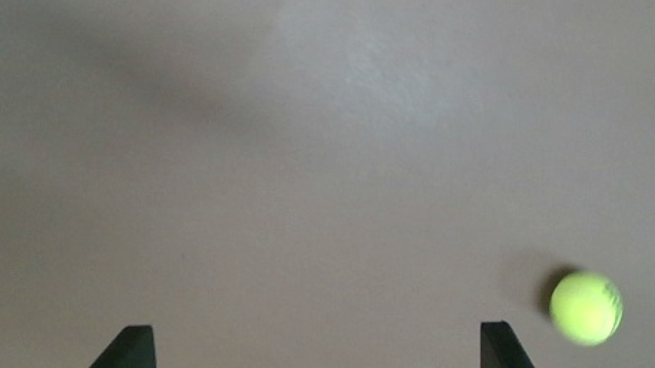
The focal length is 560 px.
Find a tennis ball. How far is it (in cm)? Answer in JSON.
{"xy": [585, 305], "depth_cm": 53.5}
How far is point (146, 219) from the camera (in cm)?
50.9
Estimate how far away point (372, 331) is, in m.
0.563
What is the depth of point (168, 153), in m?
0.502
